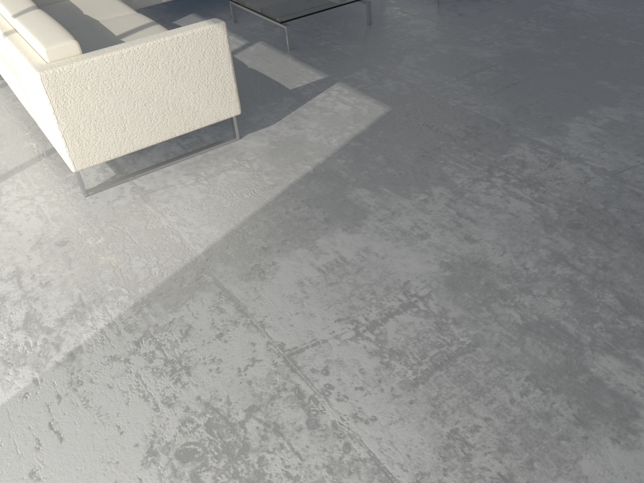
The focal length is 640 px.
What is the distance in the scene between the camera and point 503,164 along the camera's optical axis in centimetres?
273

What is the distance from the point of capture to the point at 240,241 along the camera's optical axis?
245 centimetres

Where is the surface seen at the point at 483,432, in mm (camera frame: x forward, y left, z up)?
(1687, -428, -506)

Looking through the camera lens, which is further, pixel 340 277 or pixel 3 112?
pixel 3 112

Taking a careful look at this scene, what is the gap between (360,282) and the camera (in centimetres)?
221

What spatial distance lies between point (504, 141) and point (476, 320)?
118 cm

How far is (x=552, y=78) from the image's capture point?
11.1 feet

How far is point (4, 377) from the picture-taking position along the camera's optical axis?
78.8 inches

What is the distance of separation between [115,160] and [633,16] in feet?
10.9

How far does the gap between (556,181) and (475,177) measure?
324 millimetres

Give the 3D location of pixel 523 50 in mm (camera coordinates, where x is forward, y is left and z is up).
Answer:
(3714, -1189, 1127)

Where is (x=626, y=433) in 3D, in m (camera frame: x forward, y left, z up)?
(1.65, -0.79, -0.50)

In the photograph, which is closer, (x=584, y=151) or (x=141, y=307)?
(x=141, y=307)

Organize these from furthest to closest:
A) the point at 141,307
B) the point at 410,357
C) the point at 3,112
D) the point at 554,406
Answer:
the point at 3,112 > the point at 141,307 > the point at 410,357 > the point at 554,406

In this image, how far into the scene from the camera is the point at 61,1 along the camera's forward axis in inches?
157

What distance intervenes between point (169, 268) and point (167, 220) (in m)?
0.32

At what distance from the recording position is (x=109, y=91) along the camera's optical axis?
259cm

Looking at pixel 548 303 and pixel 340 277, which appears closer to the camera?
pixel 548 303

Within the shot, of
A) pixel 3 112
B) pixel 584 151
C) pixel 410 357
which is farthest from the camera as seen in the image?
pixel 3 112

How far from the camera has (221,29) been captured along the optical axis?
273cm

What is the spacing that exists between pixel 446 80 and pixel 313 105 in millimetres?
759

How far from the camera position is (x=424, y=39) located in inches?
156

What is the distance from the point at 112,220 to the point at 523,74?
7.46 ft
